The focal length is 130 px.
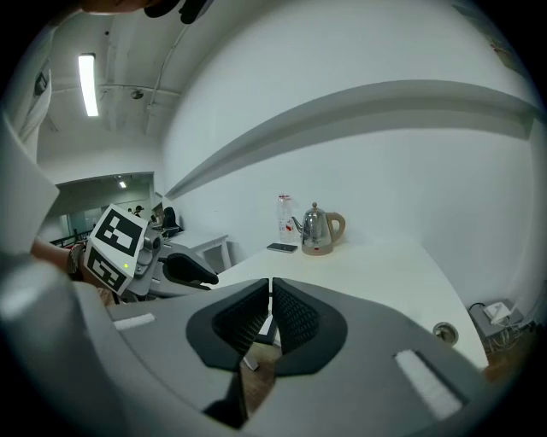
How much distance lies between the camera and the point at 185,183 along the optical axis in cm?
175.2

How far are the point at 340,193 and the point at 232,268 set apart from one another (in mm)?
645

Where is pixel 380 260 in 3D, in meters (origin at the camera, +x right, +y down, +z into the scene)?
(0.423, 0.173, 0.405)

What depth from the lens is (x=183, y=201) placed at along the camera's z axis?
2013 mm

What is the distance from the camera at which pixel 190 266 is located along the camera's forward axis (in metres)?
0.192

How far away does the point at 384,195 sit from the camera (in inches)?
19.47

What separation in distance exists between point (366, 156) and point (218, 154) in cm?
104.7

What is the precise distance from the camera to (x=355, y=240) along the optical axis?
2.007 ft

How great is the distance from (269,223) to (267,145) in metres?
0.552

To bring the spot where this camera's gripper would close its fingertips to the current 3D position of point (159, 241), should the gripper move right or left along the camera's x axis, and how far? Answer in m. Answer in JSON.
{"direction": "left", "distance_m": 0.172}

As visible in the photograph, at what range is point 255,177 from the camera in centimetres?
93.3

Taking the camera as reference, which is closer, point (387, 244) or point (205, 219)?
point (387, 244)

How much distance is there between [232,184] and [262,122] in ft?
2.056

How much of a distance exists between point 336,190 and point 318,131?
34.3 centimetres

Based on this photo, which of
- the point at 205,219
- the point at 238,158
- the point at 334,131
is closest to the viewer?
the point at 334,131

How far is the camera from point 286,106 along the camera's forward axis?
0.523m

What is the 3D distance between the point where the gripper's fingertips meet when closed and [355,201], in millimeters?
649

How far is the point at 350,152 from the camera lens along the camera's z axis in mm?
546

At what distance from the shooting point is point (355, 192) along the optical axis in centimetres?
57.5

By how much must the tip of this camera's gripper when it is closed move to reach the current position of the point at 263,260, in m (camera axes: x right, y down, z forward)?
(-0.038, 0.154, 0.480)

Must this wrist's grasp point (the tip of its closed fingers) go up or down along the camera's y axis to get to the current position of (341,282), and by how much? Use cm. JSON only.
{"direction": "down", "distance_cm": 15.7}

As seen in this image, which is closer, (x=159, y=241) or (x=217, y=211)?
(x=159, y=241)

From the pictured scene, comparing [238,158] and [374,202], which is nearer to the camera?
[374,202]

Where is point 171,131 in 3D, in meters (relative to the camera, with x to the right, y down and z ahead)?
(-1.812, -1.535, 1.676)

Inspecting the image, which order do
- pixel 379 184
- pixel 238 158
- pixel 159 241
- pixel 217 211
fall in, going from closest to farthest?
pixel 159 241 → pixel 379 184 → pixel 238 158 → pixel 217 211

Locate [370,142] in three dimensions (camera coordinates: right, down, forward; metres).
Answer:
(0.467, -0.360, 0.479)

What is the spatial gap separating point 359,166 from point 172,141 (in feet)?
8.645
